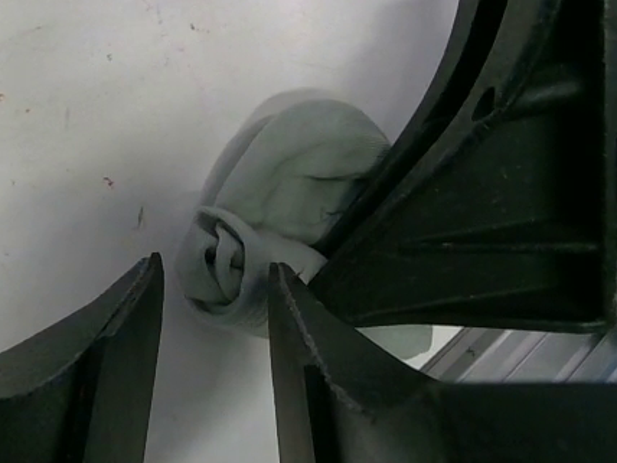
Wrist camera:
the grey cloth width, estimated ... 4 cm
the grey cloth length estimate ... 8 cm
